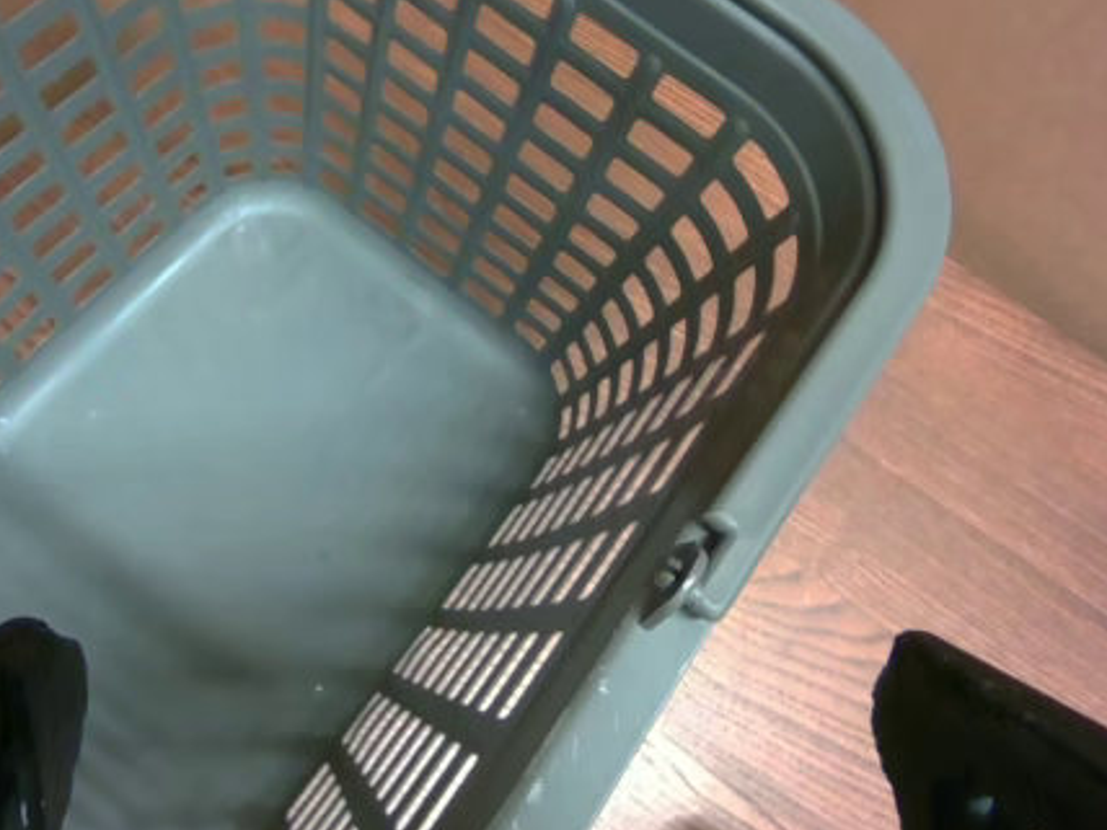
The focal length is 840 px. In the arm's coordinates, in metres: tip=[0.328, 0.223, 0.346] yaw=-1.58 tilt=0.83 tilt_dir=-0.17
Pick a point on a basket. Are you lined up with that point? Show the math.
Basket: at (857, 138)
Where the gripper would land if lowered vertically: (345, 683)
Gap right in the image ≈ 0.120 m
Gap up in the image ≈ 0.141 m
Image right, in the arm's axes = (cos(yaw), sin(yaw)) = (cos(-1.58), sin(-1.58)) = (-0.009, -1.000)
Image up, in the arm's axes = (-sin(yaw), cos(yaw)) = (1.000, -0.009)
Move = gap right × image right + gap up × image up = 0.120 × (-0.009, -1.000) + 0.141 × (1.000, -0.009) = (0.140, -0.121) m
Target = tip + move = (0.328, 0.223) + (0.140, -0.121) = (0.468, 0.102) m
Length of the move = √(0.140² + (-0.121)²) = 0.185 m
Lined up (within 0.02 m)? 0.185 ≥ 0.02, so no
